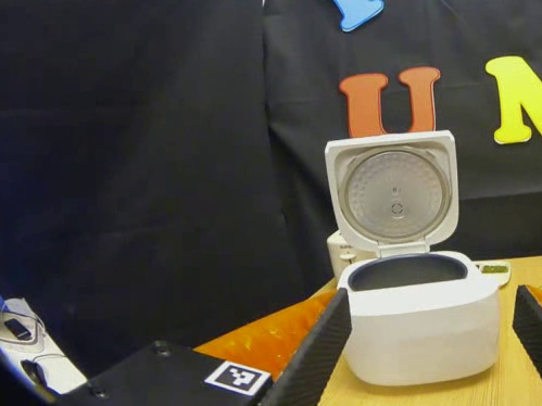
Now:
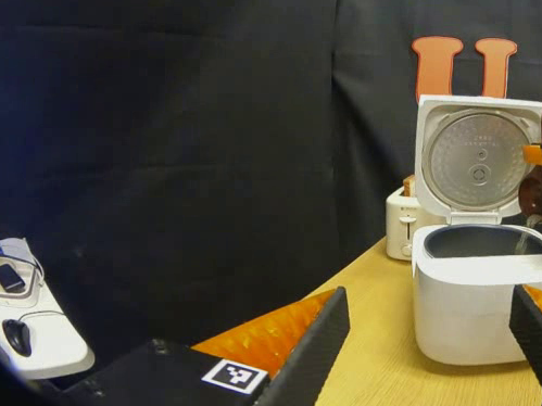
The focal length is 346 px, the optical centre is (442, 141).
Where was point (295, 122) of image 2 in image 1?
[241, 173]
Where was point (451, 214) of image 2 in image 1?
[379, 248]
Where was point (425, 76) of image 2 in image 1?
[355, 115]
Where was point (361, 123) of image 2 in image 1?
[303, 166]
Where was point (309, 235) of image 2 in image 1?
[273, 278]
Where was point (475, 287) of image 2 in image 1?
[379, 319]
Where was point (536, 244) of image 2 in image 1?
[459, 269]
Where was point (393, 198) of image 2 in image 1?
[333, 237]
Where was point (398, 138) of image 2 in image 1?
hidden
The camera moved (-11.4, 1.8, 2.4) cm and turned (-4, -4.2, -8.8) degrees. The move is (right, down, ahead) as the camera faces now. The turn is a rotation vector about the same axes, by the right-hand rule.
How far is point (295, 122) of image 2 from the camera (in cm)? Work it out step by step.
In image 1: (241, 173)
Lens distortion: too large to triangulate
Estimated depth ≈ 88.7 cm
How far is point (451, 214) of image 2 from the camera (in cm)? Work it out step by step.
In image 1: (379, 248)
Lens distortion: too large to triangulate
Estimated depth ≈ 59.9 cm
